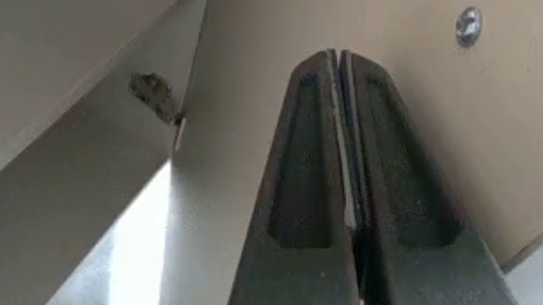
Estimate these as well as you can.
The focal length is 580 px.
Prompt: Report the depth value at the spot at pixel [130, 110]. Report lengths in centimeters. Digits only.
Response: 67.7

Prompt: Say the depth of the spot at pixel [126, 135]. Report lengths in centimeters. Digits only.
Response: 69.9

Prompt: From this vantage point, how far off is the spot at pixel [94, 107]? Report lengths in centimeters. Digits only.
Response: 69.1

